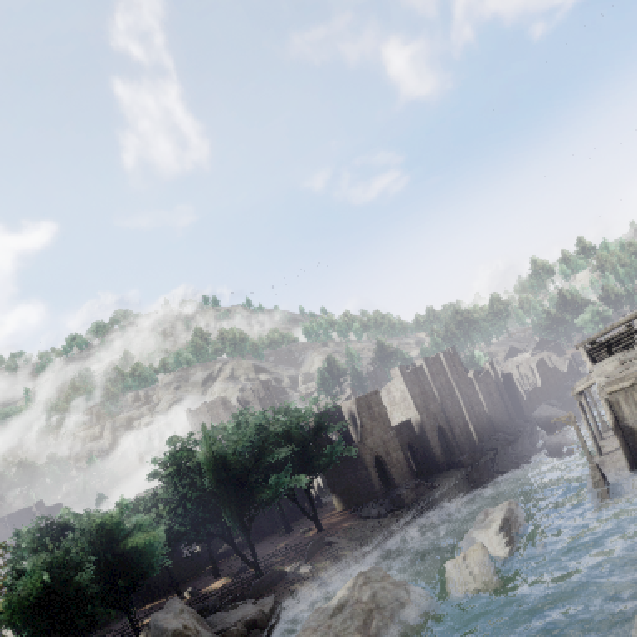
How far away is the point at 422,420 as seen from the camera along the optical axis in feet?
192

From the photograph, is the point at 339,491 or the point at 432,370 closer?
the point at 339,491

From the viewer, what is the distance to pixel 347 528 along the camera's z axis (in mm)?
45033

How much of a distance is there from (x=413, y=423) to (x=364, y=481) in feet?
36.6

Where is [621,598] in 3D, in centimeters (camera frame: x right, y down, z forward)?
(1207, 1118, 1952)

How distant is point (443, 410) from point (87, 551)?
40.8 m

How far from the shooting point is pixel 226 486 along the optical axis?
38522 mm

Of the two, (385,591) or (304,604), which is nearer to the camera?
(385,591)

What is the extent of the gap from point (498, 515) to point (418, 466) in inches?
1058

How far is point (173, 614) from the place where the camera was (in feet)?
93.9

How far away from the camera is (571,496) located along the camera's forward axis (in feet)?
118

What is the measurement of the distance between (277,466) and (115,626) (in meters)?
16.6

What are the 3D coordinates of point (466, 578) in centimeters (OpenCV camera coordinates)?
(822, 1428, 2785)

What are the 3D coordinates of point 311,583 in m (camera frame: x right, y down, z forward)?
(-0.30, 18.50, 36.64)

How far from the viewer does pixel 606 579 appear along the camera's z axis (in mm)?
21569

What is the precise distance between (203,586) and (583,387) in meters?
34.0

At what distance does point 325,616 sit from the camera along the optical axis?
24106mm

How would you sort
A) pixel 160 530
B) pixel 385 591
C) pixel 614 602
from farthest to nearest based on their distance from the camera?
pixel 160 530 > pixel 385 591 > pixel 614 602

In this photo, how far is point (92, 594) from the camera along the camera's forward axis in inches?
1216

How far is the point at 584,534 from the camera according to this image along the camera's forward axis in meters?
27.8

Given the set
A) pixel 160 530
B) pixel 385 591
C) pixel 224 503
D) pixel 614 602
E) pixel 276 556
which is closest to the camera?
pixel 614 602

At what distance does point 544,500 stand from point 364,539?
14566mm

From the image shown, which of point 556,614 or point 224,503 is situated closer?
point 556,614
